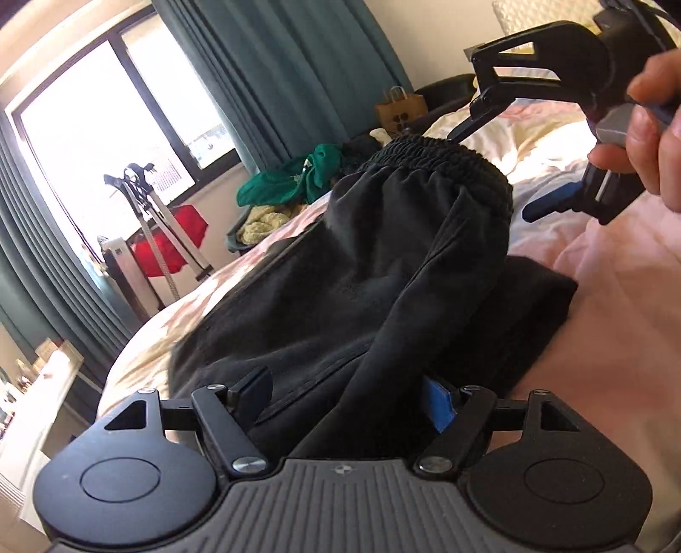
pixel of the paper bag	(398, 108)
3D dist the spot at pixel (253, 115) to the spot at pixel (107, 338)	1.6 m
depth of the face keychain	not in frame
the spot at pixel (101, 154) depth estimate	1.4 m
